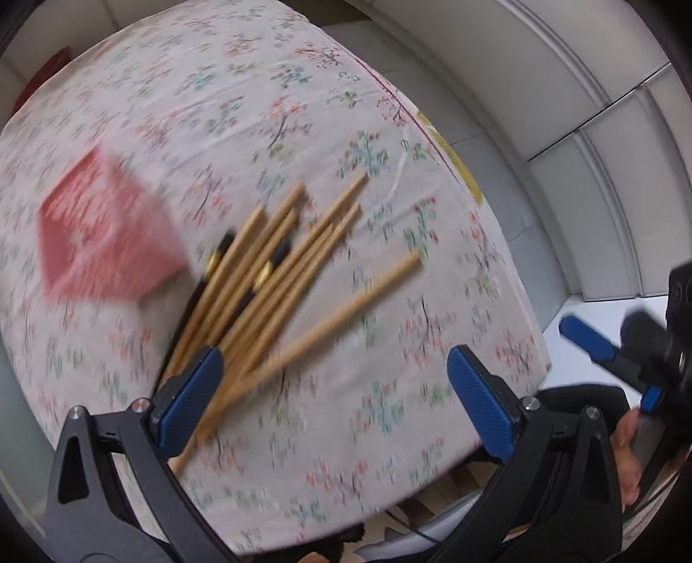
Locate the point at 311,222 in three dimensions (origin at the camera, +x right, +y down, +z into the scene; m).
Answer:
(-0.019, -0.041, 0.211)

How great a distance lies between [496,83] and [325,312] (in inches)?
27.28

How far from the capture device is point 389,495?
0.189 meters

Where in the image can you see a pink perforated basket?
[104,234]

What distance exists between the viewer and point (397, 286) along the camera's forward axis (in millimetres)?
212

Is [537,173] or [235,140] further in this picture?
[537,173]

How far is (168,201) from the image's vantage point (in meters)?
0.199

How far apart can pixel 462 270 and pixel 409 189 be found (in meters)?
0.086

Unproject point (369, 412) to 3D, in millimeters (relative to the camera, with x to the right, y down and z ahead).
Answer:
(28, 115, 198)

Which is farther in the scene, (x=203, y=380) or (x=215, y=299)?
(x=215, y=299)

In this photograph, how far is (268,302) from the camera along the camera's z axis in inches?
7.76

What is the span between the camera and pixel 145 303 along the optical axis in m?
0.185

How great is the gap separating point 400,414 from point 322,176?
0.214 meters

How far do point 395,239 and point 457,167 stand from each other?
107 millimetres

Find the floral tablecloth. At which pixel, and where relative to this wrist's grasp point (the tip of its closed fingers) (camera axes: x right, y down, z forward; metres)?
(268, 108), offset (-0.065, -0.195, 0.087)

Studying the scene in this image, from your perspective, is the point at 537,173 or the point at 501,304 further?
the point at 537,173

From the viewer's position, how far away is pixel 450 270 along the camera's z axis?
21.8cm

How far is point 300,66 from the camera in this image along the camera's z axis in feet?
0.743

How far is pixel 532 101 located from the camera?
15.18 inches
